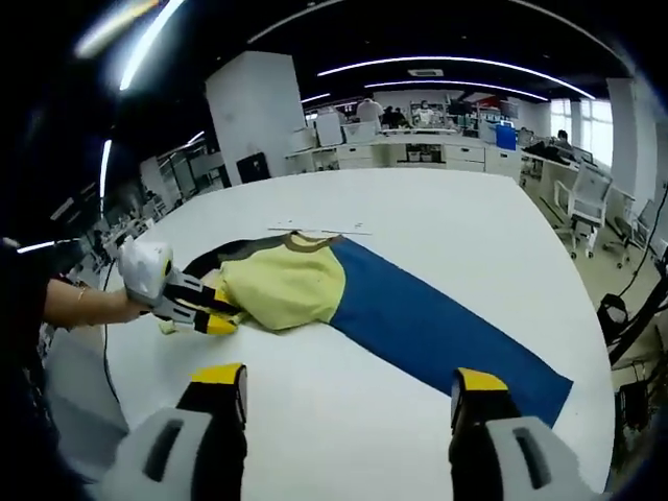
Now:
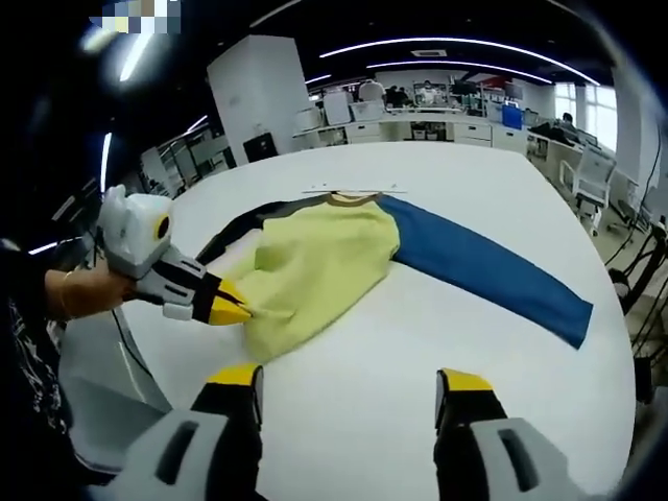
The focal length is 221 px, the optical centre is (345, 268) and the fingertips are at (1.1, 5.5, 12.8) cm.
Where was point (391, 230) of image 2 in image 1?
[338, 284]
